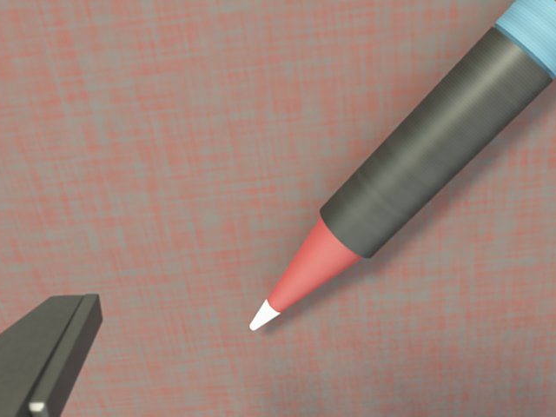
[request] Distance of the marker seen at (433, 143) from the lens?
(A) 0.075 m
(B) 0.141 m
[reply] (B)
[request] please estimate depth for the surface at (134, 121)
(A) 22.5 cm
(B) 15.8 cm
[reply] (B)
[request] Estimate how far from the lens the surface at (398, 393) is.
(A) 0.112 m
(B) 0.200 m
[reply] (B)
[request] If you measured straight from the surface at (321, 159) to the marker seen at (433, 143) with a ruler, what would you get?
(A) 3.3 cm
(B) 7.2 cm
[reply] (A)
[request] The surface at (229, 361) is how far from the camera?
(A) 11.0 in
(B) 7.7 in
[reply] (B)
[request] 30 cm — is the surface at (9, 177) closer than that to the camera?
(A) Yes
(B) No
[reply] (A)
